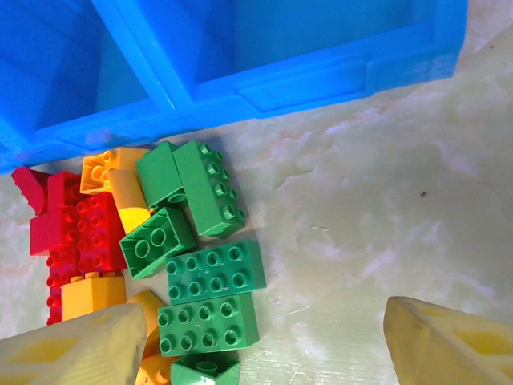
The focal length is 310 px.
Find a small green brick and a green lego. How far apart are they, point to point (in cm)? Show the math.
Small green brick: pixel (164, 236), depth ≈ 21.6 cm
Green lego: pixel (218, 324), depth ≈ 19.2 cm
Offset across the image ≈ 6.5 cm
Depth offset = 21.6 - 19.2 = 2.4 cm
Distance = √(offset across the image² + depth offset²) = √(6.5² + 2.4²) = 6.9 cm
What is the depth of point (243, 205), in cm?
22.4
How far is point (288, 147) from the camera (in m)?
0.218
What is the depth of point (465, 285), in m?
0.163
